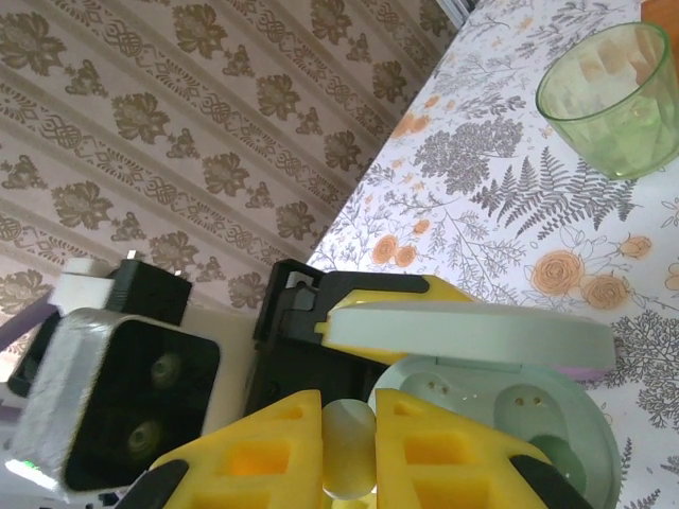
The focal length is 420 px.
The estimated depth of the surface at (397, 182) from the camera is 56 cm.
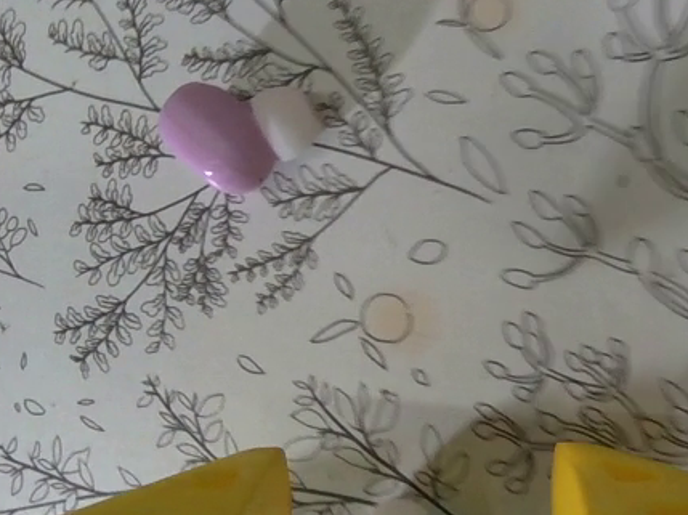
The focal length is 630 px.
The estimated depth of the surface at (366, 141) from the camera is 11 cm.
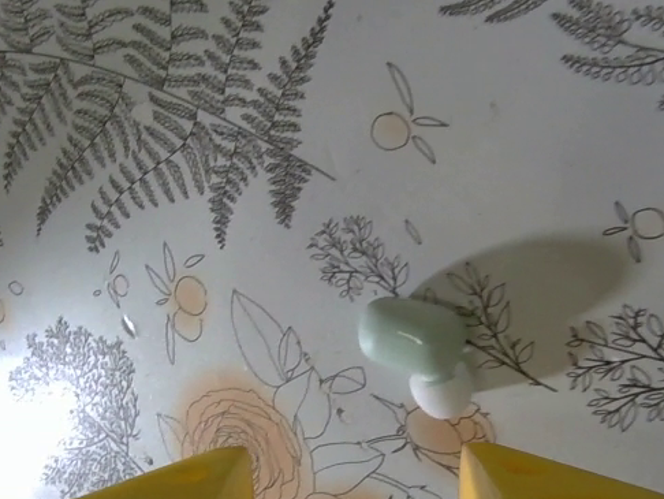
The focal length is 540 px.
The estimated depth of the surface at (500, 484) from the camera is 7 cm.
